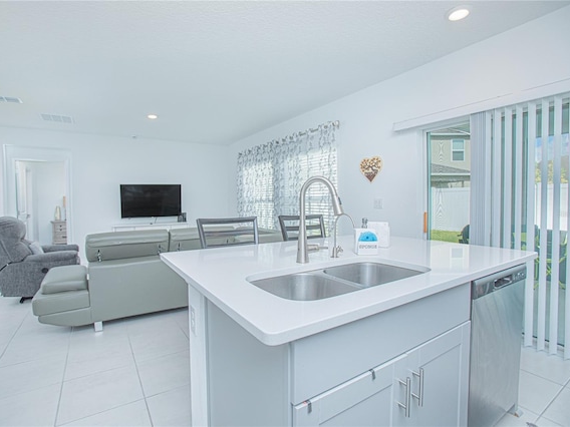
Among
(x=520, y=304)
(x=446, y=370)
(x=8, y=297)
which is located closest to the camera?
(x=446, y=370)

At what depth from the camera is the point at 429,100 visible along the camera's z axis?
2.94 m

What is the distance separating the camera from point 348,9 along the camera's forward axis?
2.06 m

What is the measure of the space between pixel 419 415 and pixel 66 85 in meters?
4.21

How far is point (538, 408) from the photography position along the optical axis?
1757mm

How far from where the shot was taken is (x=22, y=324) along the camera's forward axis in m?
2.81

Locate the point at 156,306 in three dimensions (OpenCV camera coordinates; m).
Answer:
(-1.29, 0.93, 2.89)

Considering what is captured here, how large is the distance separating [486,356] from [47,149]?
6.81 m

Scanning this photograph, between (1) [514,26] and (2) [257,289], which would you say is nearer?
(2) [257,289]

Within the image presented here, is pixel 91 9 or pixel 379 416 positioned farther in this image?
pixel 91 9

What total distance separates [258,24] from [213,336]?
2.16 meters

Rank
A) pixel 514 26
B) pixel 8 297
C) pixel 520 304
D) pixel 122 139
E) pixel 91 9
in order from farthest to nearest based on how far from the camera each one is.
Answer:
pixel 122 139 → pixel 8 297 → pixel 514 26 → pixel 91 9 → pixel 520 304

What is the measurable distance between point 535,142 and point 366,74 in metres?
1.62

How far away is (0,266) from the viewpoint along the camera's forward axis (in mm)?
3281

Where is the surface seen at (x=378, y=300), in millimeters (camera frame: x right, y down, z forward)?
(282, 263, 906)

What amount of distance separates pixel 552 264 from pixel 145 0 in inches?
134

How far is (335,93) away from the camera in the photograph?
3661 mm

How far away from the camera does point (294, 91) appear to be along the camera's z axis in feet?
11.7

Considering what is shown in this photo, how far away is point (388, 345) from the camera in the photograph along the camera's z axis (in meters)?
0.97

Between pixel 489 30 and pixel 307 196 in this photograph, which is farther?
pixel 307 196

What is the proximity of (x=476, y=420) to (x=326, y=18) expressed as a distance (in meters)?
2.55

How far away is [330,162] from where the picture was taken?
3.95 meters

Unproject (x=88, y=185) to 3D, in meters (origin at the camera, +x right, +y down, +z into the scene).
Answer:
(-3.80, -0.53, 5.53)
